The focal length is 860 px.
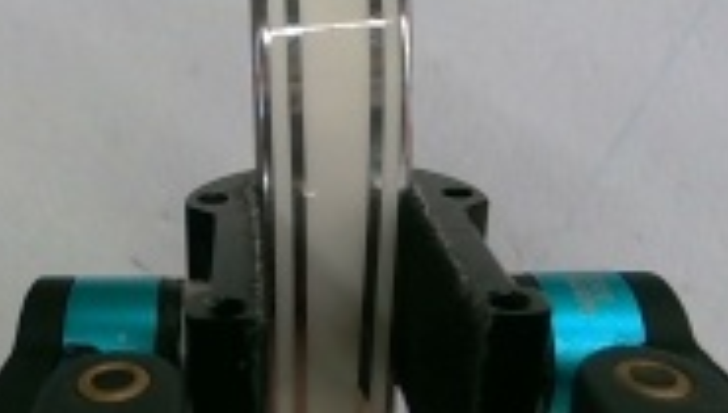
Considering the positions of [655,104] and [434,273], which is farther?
[655,104]

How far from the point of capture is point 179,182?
0.173 meters

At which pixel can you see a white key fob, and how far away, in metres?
(324, 230), 0.103 metres

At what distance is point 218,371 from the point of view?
0.077 metres

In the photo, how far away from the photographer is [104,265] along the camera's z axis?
0.547 ft

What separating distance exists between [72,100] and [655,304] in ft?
0.431

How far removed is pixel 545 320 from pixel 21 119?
0.134 m

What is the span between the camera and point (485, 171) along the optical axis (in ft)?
0.581

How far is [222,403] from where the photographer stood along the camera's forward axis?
0.078 meters

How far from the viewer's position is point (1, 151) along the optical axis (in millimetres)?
173

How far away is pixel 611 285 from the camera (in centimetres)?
9.0

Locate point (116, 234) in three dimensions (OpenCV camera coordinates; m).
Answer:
(-0.051, 0.006, 0.169)

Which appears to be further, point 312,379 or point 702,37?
point 702,37

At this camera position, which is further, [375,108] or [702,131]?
[702,131]

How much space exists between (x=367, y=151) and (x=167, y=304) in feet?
0.101

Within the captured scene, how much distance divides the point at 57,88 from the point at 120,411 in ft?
0.424

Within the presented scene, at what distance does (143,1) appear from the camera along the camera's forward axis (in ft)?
0.607

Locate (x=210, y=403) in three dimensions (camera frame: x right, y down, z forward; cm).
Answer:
(-1.4, 1.8, 7.8)
